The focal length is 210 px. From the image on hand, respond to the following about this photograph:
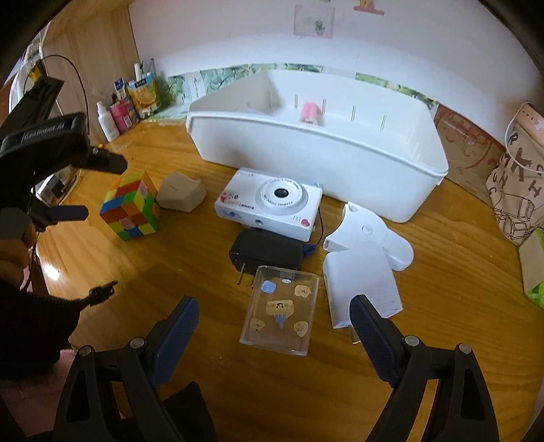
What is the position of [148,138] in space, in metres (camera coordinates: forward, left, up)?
(0.371, 0.288, 0.232)

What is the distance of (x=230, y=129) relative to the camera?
0.204m

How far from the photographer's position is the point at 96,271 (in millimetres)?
191

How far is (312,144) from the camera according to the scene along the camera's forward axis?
17.5 cm

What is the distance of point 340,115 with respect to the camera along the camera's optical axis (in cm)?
33.9

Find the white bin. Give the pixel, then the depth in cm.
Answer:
(316, 150), 17.9 cm

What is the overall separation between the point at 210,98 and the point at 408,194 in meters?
0.289

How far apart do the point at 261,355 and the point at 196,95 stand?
601 mm

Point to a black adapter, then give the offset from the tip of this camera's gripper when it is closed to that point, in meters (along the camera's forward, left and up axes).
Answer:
(267, 253), offset (0.038, 0.008, 0.026)

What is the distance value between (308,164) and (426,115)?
0.723 ft

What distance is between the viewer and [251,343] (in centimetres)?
12.7

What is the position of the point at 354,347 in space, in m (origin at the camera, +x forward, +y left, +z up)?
(0.144, -0.062, -0.085)

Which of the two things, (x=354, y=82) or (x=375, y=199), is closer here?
(x=375, y=199)

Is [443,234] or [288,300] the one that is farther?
[443,234]

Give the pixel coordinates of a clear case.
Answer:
[280,314]

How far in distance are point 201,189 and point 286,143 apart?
0.108 meters

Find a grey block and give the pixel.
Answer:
[181, 196]

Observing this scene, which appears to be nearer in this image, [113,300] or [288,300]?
[288,300]

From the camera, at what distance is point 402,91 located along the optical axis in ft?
0.792

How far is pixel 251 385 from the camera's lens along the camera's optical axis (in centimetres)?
13.2

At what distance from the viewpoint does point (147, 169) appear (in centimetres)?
29.4
